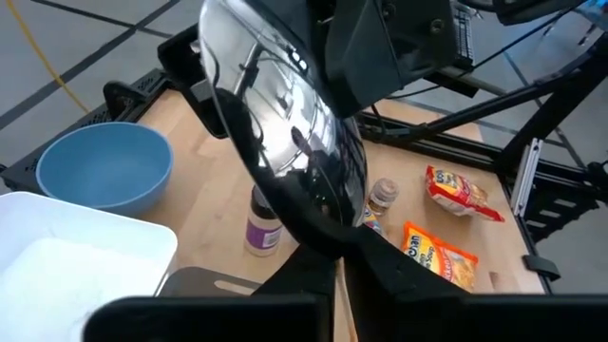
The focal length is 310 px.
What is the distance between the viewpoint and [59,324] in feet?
1.03

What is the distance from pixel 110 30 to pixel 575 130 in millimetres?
3859

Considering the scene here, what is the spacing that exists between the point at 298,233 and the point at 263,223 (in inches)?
11.33

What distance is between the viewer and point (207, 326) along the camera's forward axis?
0.04 m

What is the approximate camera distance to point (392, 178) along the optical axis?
1.892ft

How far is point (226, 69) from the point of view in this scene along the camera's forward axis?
0.07 metres

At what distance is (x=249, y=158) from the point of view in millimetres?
75

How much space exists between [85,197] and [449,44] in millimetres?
450

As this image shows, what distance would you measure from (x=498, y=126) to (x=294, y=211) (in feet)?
9.15

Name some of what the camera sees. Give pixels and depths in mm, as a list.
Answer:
- shiny metal utensil [294,123]: 86 mm

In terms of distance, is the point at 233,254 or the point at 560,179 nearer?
the point at 233,254

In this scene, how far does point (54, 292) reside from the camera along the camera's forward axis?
332 mm

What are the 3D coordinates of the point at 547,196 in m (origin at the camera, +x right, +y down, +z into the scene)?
(0.529, 0.048, 0.668)

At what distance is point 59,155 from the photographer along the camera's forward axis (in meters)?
0.39

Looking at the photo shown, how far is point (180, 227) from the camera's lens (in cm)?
42.3

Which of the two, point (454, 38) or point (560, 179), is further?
point (560, 179)

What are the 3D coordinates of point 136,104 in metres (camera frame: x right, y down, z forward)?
(-0.306, -0.125, 0.551)
